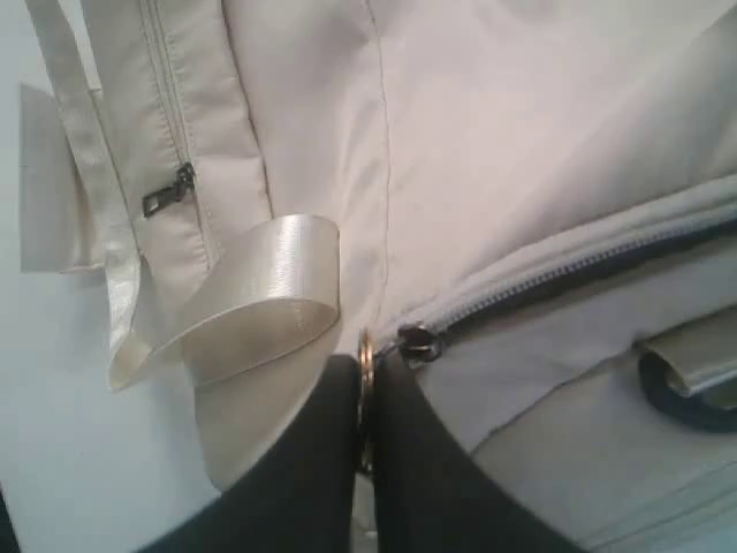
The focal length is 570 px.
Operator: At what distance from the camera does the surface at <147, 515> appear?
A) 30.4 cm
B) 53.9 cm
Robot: A
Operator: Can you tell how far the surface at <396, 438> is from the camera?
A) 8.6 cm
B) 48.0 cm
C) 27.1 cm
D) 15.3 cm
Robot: A
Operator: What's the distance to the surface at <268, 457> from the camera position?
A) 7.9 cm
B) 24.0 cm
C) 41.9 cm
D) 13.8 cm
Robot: A
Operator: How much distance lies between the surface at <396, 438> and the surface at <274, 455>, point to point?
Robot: 1.9 cm
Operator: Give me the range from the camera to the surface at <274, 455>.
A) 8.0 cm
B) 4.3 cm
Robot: A
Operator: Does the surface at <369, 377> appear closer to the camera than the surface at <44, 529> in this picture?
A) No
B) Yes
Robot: B
